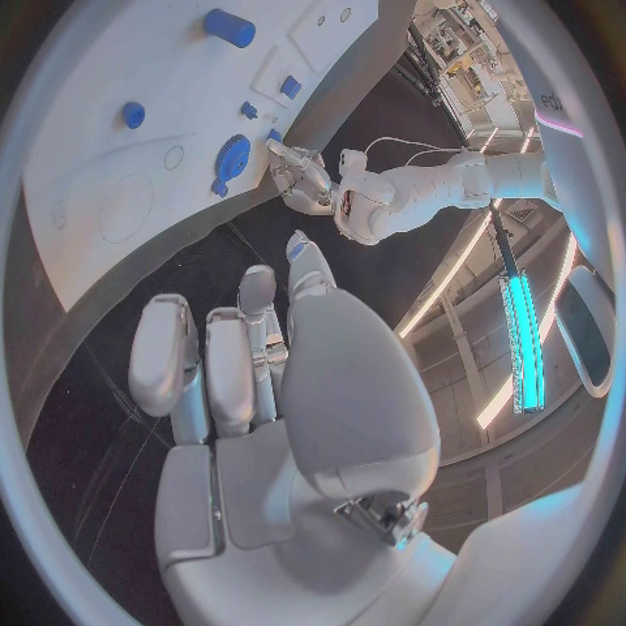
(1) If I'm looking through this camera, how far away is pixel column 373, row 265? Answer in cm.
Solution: 119.5 cm or so.
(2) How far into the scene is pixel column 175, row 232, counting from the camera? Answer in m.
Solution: Close to 0.207 m.
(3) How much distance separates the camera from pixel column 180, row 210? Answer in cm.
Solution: It's 18.6 cm away.
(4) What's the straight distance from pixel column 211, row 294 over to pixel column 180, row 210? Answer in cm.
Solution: It comes to 56.3 cm.
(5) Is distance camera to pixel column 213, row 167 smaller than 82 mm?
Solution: no
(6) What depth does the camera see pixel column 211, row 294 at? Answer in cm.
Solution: Looks like 69.4 cm.
